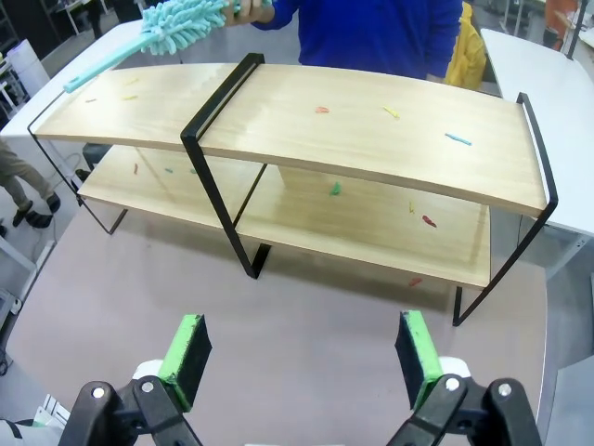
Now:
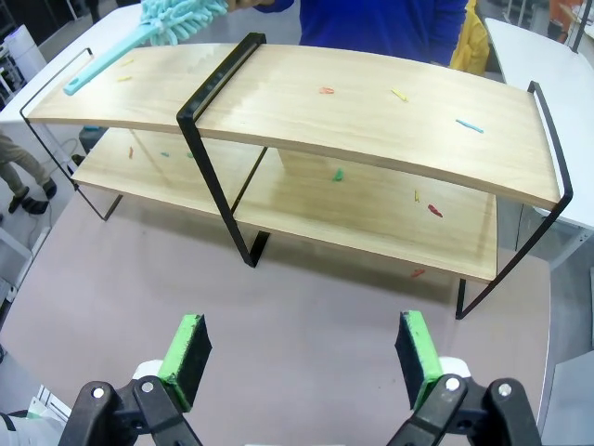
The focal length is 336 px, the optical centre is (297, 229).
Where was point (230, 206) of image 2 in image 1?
[232, 220]
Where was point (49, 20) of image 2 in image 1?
[51, 35]
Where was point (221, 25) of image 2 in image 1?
[220, 42]
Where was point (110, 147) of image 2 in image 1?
[115, 163]
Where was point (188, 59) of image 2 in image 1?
[192, 80]
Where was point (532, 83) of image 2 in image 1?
[520, 94]
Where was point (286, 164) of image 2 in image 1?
[285, 180]
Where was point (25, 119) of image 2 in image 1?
[32, 135]
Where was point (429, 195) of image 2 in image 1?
[423, 207]
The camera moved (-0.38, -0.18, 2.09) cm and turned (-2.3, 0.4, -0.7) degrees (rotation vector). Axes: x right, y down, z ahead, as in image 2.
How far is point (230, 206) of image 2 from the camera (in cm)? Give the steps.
Match in image 1: (232, 220)
Lens distortion: small
With the camera's turn undone = (232, 220) rotated by (2.3, -0.4, 0.7) degrees = (230, 206)
Disparity in x = 230 - 230 = 0 px, too small to triangulate
Estimated depth ≈ 51.4 cm
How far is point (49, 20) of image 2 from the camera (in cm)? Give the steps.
Match in image 1: (51, 35)
Lens distortion: too large to triangulate
Estimated depth ≈ 326.1 cm
